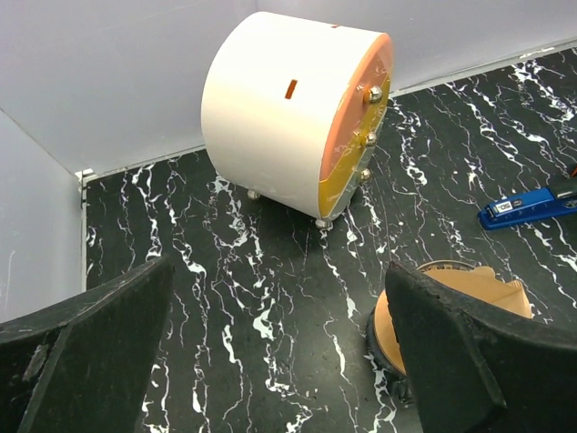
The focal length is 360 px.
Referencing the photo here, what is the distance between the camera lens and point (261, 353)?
48.2cm

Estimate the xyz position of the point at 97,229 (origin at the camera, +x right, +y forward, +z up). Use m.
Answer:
(-0.326, 0.601, -0.023)

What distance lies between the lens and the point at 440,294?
0.101m

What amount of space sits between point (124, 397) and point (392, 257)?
0.474 meters

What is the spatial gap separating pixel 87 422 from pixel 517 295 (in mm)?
337

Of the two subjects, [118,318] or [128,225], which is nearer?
[118,318]

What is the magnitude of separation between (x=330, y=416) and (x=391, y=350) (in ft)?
0.455

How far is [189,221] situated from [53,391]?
21.08 inches

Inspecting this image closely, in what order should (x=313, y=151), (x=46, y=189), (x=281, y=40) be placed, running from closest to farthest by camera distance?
(x=313, y=151), (x=281, y=40), (x=46, y=189)

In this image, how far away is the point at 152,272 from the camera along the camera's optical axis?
124 mm

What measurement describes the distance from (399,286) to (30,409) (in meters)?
0.110

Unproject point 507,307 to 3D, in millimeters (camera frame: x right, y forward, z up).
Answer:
(192, 313, -80)

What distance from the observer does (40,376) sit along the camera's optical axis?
67 mm

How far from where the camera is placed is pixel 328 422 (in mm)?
436

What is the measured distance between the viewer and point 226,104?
41.0 centimetres

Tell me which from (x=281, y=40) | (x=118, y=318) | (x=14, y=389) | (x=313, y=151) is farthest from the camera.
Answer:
(x=281, y=40)

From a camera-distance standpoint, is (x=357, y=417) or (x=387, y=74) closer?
(x=357, y=417)

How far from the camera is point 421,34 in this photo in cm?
62.8

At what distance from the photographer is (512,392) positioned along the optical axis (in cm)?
6.6

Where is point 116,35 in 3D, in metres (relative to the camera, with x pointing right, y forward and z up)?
(-0.238, 0.488, 0.252)

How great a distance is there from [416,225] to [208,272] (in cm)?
32.8

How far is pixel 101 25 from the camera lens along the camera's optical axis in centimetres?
47.2

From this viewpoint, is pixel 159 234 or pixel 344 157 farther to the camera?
pixel 159 234
